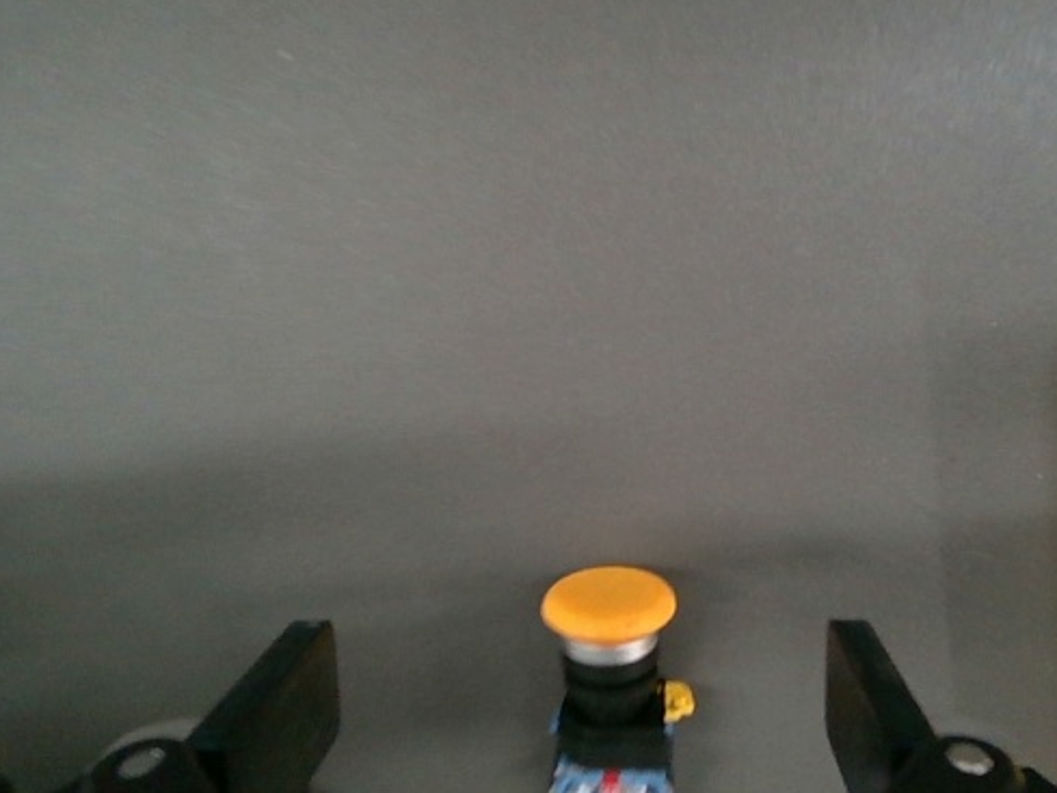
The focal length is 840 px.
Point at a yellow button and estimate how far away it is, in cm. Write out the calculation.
Pixel: (597, 606)
Edge pixels: (541, 606), (675, 606)
Apparent size = 675 - 541 = 134 px
True size: about 3.9 cm
Depth = focal length * true size / apparent size = 840 * 3.9 / 134 = 24.4 cm
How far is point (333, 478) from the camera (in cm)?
26.5
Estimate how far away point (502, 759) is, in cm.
27.7
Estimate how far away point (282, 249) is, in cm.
25.6
